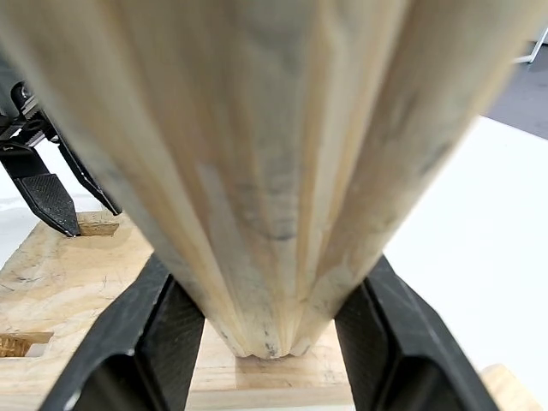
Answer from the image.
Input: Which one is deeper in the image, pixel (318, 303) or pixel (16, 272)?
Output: That's pixel (16, 272).
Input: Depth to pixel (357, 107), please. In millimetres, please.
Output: It's 36 mm away.
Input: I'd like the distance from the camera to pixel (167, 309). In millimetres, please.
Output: The depth is 59 mm.
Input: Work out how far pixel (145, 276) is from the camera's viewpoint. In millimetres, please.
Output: Its depth is about 65 mm.
